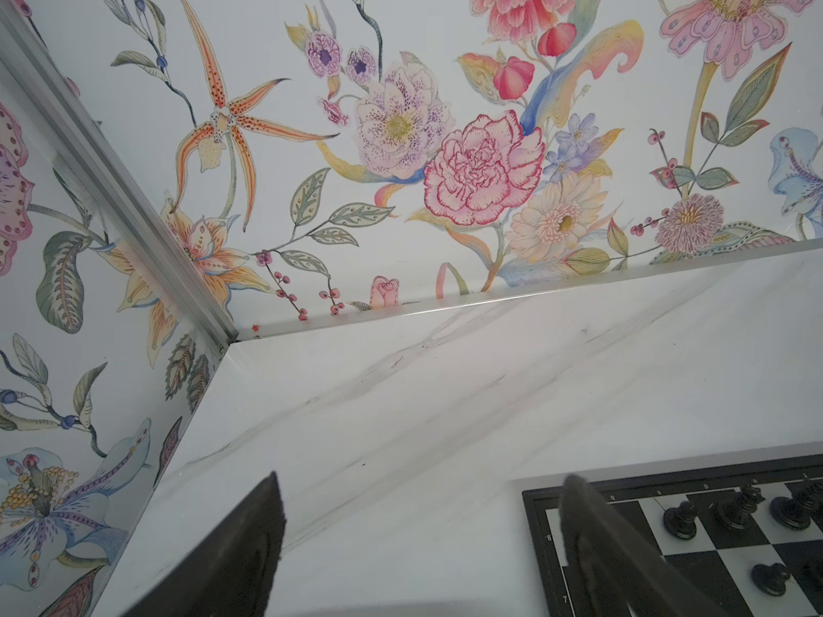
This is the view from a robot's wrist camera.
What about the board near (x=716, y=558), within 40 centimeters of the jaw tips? yes
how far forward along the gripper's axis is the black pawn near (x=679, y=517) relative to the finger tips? about 9.0 centimeters
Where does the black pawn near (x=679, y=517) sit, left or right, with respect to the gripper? right
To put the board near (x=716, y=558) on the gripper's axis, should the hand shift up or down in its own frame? down
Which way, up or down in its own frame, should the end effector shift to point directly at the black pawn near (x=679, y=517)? down
